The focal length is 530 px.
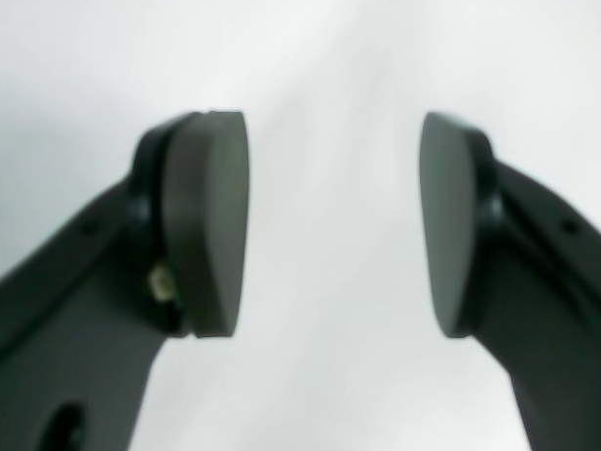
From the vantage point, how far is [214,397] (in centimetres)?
25.6

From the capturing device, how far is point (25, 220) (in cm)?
25.2

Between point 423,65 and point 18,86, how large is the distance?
21.5 cm

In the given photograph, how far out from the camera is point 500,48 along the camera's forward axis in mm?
309

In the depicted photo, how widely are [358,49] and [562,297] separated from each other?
0.253m

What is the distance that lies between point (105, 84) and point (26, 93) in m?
0.037

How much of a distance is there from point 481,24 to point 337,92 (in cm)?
10.3

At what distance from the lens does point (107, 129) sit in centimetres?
27.0

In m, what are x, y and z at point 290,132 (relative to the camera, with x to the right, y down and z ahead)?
(-0.005, -0.050, 0.286)

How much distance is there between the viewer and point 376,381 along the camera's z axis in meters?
0.271

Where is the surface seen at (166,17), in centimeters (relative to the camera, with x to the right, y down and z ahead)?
(-7.3, -11.4, 28.7)

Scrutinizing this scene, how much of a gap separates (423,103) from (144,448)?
0.222 metres

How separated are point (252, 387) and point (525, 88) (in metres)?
0.227

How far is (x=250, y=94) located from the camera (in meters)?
0.286

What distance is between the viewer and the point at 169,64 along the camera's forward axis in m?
0.282

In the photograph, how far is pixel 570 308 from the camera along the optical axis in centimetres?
6.8

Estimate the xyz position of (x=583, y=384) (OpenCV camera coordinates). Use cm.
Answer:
(3.6, 2.0, 6.8)

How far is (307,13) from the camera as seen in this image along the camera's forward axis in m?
0.297
